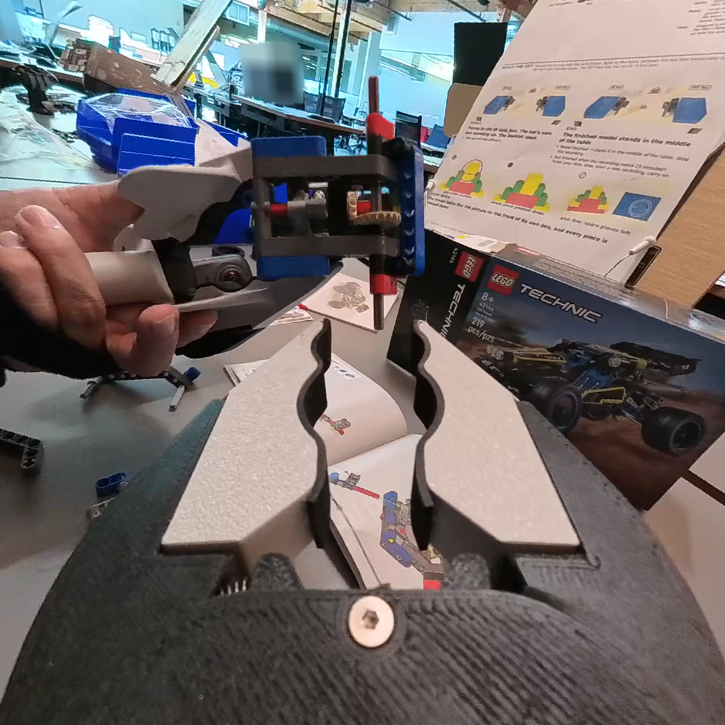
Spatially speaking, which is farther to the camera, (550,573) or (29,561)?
(29,561)

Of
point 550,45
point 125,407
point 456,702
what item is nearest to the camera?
point 456,702

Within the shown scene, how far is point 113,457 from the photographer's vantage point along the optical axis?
24.2 centimetres

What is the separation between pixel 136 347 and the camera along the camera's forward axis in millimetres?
179

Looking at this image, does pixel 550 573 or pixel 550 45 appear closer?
pixel 550 573

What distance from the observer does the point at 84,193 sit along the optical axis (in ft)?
0.594

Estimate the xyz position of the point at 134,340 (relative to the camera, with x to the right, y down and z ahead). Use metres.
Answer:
(-0.113, -0.011, 0.191)

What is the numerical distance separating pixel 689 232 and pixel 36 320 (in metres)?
0.454

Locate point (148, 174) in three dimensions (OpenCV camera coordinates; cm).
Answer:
(-8.8, -7.8, 15.7)

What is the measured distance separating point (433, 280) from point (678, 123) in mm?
270

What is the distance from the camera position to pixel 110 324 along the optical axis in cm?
19.4

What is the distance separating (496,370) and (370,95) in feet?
0.774

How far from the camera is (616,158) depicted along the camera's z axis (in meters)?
0.366

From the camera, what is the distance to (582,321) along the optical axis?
274mm

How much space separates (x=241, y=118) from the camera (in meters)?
3.733

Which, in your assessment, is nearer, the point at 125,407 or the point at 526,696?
the point at 526,696

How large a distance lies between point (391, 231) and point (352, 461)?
162 mm

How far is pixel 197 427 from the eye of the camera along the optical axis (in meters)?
0.086

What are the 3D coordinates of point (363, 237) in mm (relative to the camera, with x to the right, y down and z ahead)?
(0, -51, 154)

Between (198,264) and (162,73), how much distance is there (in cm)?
136.1

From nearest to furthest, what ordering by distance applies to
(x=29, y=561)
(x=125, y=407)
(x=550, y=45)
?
1. (x=29, y=561)
2. (x=125, y=407)
3. (x=550, y=45)

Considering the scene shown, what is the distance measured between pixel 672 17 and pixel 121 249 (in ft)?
1.805

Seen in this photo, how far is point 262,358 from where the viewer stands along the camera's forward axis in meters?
0.360
